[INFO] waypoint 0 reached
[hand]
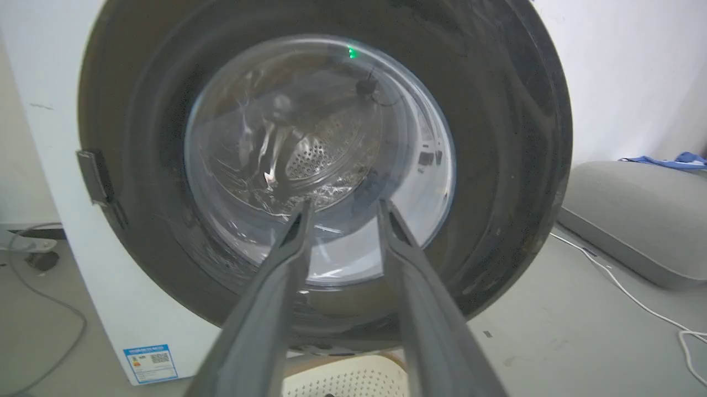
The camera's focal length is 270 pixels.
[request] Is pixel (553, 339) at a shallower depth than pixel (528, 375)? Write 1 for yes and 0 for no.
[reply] 0
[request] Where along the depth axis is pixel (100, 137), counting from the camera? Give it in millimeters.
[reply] Roughly 248 mm
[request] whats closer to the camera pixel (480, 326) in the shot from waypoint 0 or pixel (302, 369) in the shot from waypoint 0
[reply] Pixel (302, 369) in the shot from waypoint 0
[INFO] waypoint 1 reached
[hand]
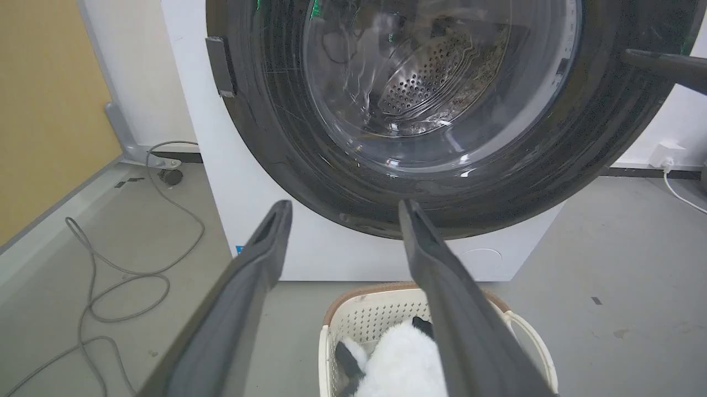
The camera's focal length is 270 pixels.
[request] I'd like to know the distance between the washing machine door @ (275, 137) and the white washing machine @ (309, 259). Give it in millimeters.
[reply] Roughly 283 mm
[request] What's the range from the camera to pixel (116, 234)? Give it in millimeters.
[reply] Roughly 700 mm
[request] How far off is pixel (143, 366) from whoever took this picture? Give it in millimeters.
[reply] Roughly 458 mm
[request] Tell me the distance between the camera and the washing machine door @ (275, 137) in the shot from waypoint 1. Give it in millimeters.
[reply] Roughly 336 mm
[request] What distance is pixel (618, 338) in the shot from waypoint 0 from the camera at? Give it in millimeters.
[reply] Roughly 750 mm
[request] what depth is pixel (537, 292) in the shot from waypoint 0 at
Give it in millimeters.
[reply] Roughly 883 mm
